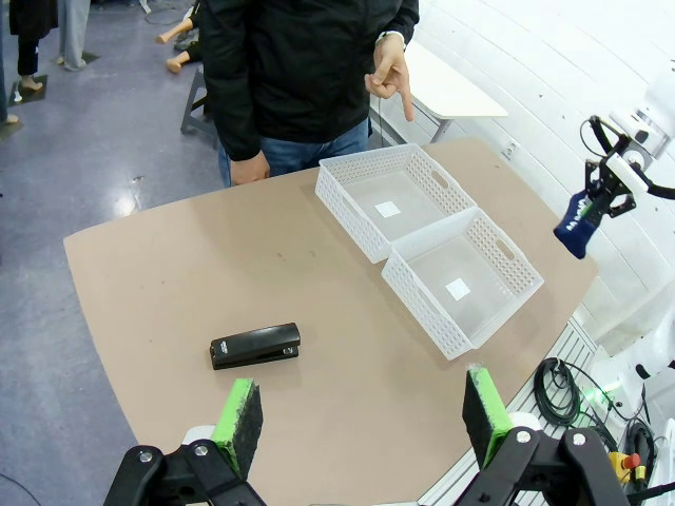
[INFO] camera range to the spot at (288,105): 0.688 m
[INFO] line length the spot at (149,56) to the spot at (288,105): 2.605 m
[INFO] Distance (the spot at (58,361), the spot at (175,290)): 1.008 m
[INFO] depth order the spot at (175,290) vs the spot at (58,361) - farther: the spot at (58,361)
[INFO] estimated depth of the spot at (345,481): 0.443 m
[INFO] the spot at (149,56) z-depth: 2.384 m
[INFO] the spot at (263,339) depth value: 0.470 m
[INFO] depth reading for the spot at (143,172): 1.733 m
